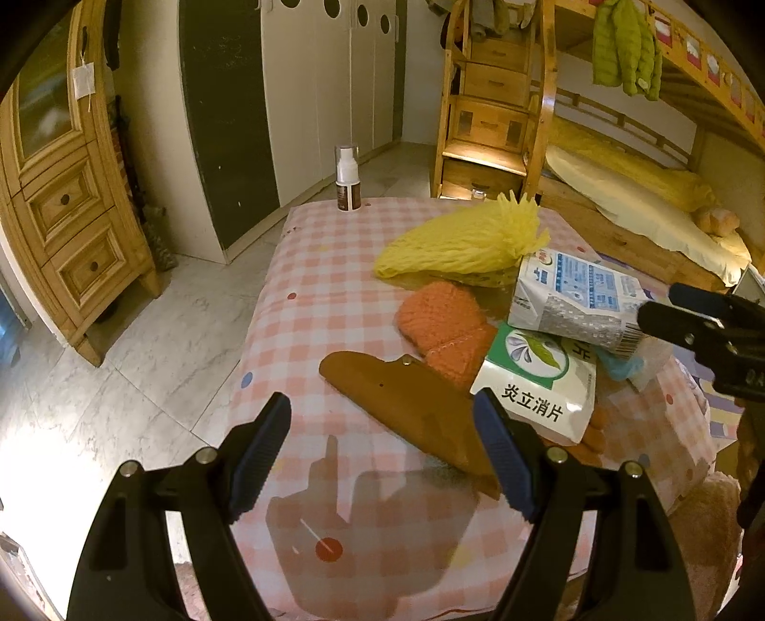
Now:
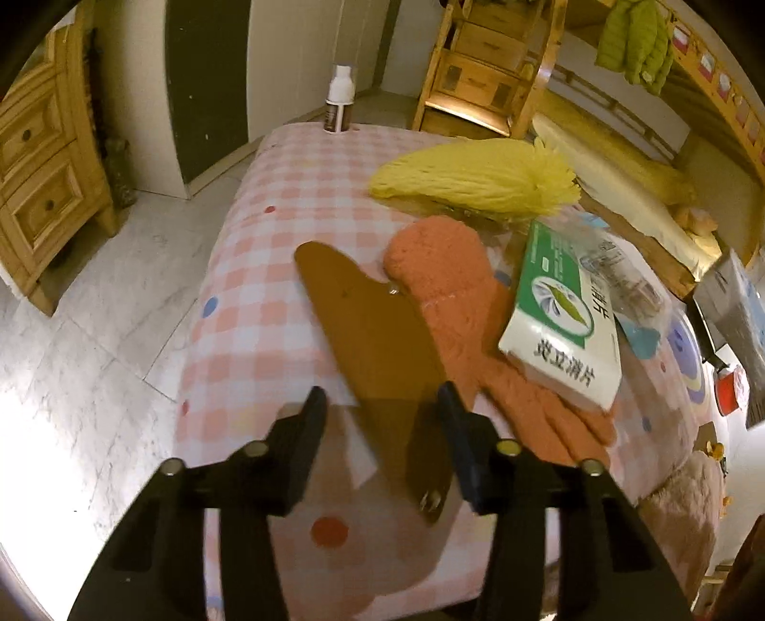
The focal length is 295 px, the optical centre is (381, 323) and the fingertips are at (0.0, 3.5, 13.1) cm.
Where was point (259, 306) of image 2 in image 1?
[285, 381]
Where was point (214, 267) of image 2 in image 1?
[250, 345]
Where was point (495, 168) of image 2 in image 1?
[472, 232]
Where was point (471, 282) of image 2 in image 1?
[467, 330]
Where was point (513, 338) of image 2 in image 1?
[481, 385]
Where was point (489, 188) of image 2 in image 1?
[468, 253]
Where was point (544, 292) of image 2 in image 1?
[519, 343]
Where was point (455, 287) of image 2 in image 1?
[453, 336]
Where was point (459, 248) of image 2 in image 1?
[454, 305]
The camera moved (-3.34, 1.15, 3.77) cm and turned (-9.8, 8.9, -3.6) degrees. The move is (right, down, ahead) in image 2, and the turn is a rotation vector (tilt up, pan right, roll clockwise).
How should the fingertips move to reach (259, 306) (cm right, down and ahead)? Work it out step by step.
Match in image 1: (285, 381)
Lens distortion: small
With the camera's turn undone = (285, 381) rotated by (9.8, -8.9, 3.6) degrees = (231, 324)
Disparity in x = 231 − 259 = -28 px
Pixels from centre = 231 − 381 = -150 px
Depth = (focal length × move right − pixels from centre × move ahead) / disparity = (295 × (-3.34) − (-150) × 3.77) / (-28) = (-985.3 − (-565.5)) / (-28) = -419.8 / (-28) = 15.0 cm
Right of the camera ≈ -6.6 cm
Down from the camera ≈ -0.9 cm
From the fingertips = (right, down, depth) − fingertips = (-6.6, -0.9, 15.0) − (0.0, 3.5, 13.1) = (-6.6, -4.4, 1.9) cm
Between the fingers? no
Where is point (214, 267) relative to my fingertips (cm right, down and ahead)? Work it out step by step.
Match in image 1: (250, 345)
Lens distortion: too large to triangulate
Estimated depth ≈ 17.6 cm
Right of the camera ≈ -11.4 cm
Down from the camera ≈ -3.8 cm
From the fingertips = (right, down, depth) − fingertips = (-11.4, -3.8, 17.6) − (0.0, 3.5, 13.1) = (-11.4, -7.3, 4.5) cm
Between the fingers? no
